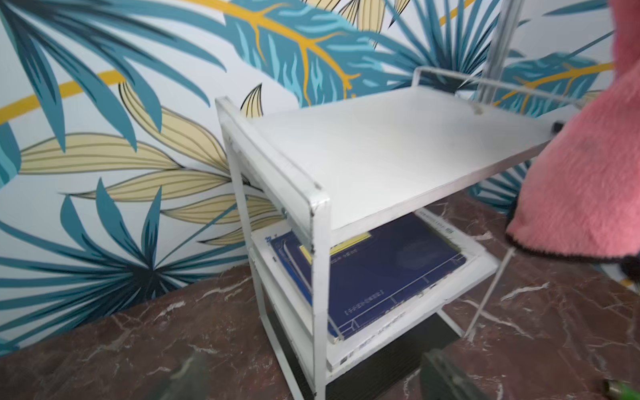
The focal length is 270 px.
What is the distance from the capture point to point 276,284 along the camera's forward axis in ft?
1.05

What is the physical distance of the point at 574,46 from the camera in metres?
0.59

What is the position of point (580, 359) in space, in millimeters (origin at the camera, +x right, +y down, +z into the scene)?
(430, 247, 445)

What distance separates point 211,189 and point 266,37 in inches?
10.49

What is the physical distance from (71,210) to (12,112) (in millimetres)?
141

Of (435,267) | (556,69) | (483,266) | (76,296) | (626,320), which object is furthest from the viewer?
(556,69)

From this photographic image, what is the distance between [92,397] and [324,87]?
2.022 feet

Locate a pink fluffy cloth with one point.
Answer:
[595, 178]

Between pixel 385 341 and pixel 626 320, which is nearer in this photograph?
pixel 385 341

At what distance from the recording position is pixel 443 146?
0.806ft

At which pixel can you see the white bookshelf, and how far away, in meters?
(386, 149), 0.243 meters

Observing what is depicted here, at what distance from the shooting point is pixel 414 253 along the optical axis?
336mm

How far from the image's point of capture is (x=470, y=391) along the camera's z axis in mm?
73

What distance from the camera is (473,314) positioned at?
19.97 inches

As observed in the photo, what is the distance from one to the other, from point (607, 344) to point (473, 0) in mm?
684

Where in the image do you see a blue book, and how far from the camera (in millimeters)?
[378, 278], 307 millimeters

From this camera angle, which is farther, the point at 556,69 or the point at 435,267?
the point at 556,69

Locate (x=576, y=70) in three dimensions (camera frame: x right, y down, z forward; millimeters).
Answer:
(550, -259, 599)

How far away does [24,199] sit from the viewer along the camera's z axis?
369 millimetres

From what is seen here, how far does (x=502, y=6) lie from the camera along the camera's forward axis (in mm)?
669
